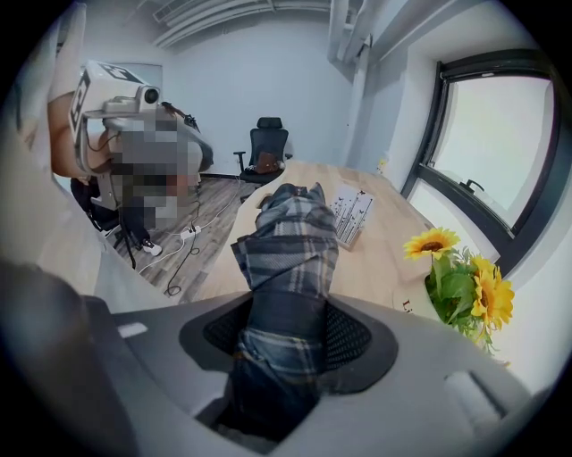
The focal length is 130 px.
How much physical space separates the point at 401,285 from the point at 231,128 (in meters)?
2.646

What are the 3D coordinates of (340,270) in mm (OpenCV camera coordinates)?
(107, 91, 262)

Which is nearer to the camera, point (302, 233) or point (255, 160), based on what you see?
point (302, 233)

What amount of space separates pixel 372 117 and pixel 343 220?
159.8cm

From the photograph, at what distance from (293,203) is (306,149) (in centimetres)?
210.2

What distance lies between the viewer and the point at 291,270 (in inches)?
3.30

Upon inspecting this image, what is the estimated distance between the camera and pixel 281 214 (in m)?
0.099

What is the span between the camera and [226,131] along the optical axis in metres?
1.858

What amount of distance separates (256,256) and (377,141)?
1.442 m

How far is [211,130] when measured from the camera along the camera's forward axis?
6.096 ft

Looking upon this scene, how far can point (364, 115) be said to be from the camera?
44.10 inches

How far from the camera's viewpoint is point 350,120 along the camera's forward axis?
47.14 inches

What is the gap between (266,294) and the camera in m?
0.080

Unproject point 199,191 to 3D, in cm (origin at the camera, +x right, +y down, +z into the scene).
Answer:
(-156.0, -62.6, 207.1)

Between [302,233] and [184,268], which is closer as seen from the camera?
[302,233]

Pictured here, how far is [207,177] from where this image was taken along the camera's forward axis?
253.4cm

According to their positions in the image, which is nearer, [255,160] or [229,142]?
[255,160]

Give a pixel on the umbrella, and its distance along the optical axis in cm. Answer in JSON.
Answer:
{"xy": [290, 238], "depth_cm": 8.9}
